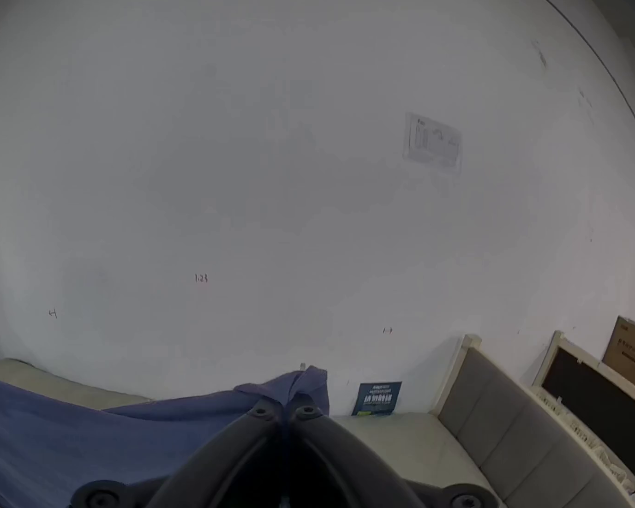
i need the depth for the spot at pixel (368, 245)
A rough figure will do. Approximately 78 cm.
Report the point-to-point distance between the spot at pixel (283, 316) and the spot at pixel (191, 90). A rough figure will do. Approximately 74 cm.
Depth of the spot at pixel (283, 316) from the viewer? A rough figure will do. Approximately 77 cm.
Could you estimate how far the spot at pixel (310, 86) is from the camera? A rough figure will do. Approximately 68 cm.
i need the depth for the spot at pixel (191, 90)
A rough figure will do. Approximately 62 cm.
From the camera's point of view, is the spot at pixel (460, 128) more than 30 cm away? Yes.
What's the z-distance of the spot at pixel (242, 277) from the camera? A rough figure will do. Approximately 73 cm.
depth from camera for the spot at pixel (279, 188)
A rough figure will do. Approximately 71 cm.
